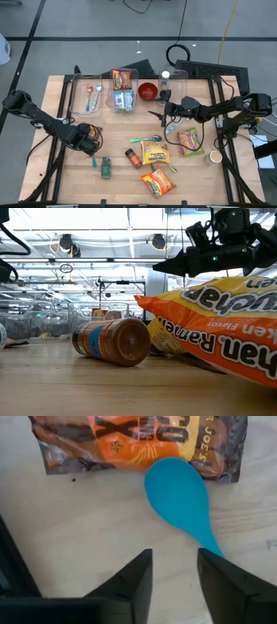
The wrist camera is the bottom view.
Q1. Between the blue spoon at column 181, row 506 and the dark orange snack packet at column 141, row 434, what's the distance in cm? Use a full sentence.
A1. A string stretched from the blue spoon at column 181, row 506 to the dark orange snack packet at column 141, row 434 would measure 5 centimeters.

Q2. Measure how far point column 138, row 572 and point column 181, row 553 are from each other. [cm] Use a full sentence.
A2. The distance of point column 138, row 572 from point column 181, row 553 is about 8 centimeters.

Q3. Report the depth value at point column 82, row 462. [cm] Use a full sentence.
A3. The scene depth at point column 82, row 462 is 12 centimeters.

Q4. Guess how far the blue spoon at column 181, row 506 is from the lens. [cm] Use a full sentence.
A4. From the lens, the blue spoon at column 181, row 506 is about 13 centimeters away.

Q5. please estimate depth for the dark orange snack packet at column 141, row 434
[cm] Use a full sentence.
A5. Looking through the camera, the dark orange snack packet at column 141, row 434 is about 11 centimeters away.

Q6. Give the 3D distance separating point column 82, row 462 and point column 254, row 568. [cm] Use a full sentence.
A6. A straight line from point column 82, row 462 to point column 254, row 568 would be 14 centimeters long.

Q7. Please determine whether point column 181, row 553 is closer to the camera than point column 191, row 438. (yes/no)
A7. No

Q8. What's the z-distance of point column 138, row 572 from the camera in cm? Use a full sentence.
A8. Relative to the camera, point column 138, row 572 sits at a depth of 8 centimeters.

